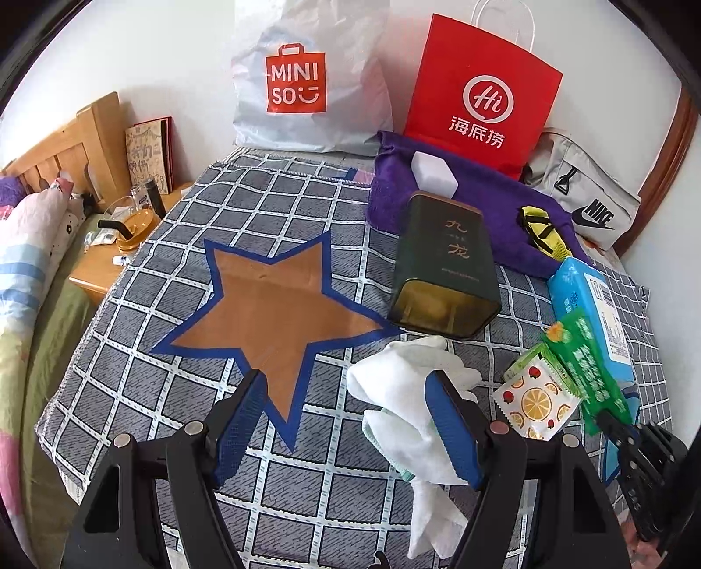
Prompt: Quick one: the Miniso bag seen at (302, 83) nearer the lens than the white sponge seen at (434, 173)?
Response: yep

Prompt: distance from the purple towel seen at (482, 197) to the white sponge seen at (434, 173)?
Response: As the crow flies, the purple towel seen at (482, 197) to the white sponge seen at (434, 173) is 4.3 in.

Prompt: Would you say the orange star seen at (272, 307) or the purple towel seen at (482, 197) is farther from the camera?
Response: Of the orange star seen at (272, 307) and the purple towel seen at (482, 197), the more remote from the camera is the purple towel.

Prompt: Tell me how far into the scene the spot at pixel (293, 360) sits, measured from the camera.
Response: The distance from the camera to the spot at pixel (293, 360) is 7.6 in.

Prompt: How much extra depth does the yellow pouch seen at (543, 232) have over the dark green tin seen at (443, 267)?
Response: The depth of the yellow pouch seen at (543, 232) exceeds that of the dark green tin seen at (443, 267) by 5.4 in.

